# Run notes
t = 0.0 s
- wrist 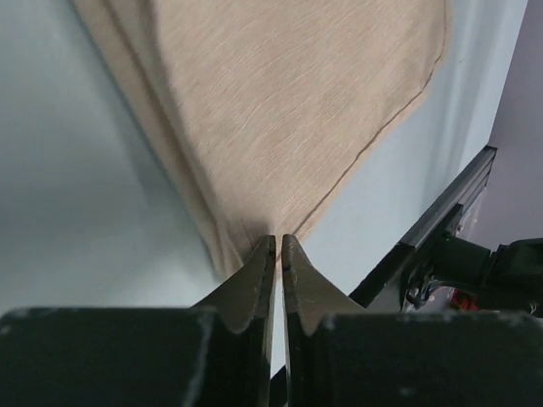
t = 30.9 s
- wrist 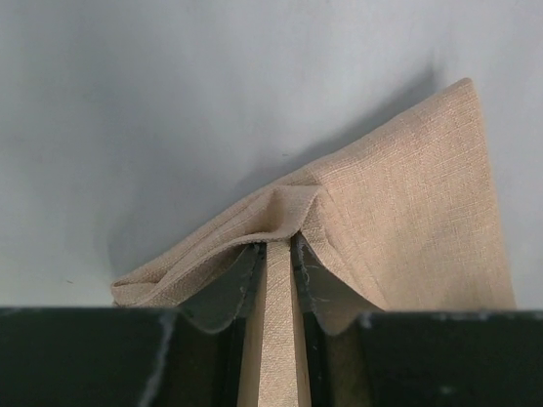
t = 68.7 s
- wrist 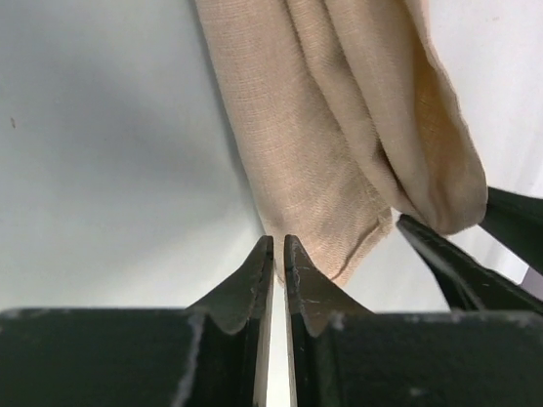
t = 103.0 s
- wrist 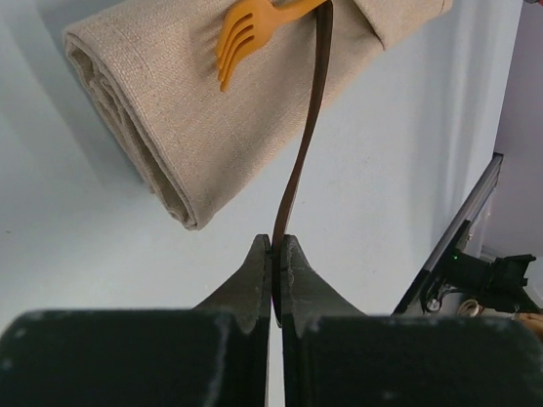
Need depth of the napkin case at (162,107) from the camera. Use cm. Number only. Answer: 12.8
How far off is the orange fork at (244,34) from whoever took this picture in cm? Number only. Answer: 15.4
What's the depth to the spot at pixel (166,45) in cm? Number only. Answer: 12.6
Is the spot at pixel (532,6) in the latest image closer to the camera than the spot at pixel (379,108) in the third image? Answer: No.
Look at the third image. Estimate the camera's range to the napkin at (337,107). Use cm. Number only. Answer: 16.2
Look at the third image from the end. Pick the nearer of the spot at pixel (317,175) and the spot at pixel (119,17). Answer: spot at pixel (119,17)
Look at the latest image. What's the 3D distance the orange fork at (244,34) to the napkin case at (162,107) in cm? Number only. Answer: 5.2
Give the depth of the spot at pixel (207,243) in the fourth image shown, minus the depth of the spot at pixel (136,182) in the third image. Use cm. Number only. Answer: 7.8
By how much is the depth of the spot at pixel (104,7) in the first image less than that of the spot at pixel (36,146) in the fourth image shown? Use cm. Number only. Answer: 4.1
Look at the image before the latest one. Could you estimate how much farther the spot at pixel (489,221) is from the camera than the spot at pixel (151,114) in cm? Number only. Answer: 4.8
